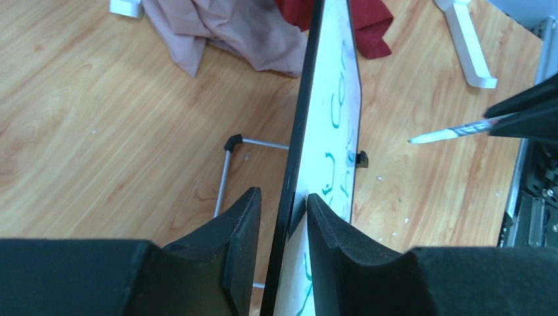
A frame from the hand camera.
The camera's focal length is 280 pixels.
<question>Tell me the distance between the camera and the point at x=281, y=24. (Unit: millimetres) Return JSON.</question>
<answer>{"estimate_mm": 375}</answer>
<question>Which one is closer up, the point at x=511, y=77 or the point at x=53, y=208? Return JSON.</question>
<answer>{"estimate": "point at x=53, y=208"}</answer>
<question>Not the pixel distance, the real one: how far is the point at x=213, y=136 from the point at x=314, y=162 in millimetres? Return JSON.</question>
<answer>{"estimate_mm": 199}</answer>
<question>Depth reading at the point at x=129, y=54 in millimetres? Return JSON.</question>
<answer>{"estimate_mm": 328}</answer>
